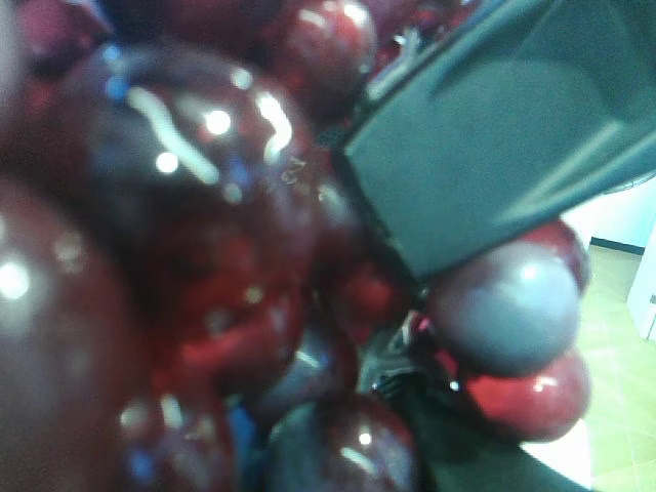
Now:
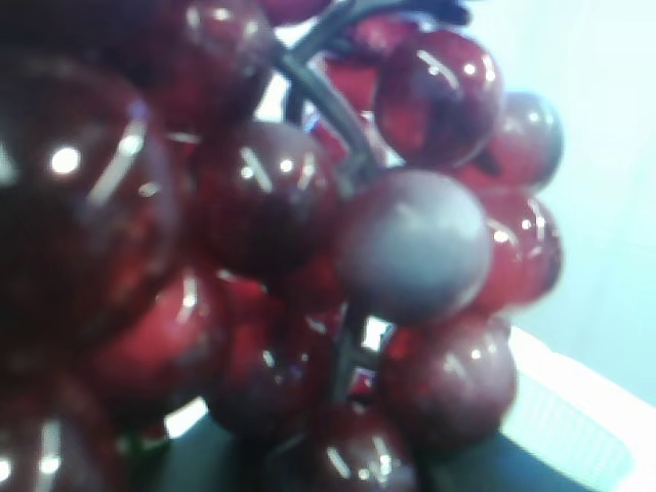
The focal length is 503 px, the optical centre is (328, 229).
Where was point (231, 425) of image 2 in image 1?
on the gripper
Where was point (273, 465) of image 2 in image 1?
on the gripper
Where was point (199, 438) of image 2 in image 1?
on the gripper
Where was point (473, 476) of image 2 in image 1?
on the gripper
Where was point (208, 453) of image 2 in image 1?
on the gripper
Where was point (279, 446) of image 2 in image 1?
on the gripper
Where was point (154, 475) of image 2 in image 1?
on the gripper
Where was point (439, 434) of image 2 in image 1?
on the gripper
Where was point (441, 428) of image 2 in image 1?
on the gripper
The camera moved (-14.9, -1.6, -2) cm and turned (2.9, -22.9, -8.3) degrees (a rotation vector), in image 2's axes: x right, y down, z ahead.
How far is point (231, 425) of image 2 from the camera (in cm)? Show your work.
Match in image 1: it moves with the camera, so can't triangulate
Depth ~ 7.4 cm
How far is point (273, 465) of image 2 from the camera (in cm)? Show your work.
Match in image 1: it moves with the camera, so can't triangulate
Depth ~ 6.9 cm
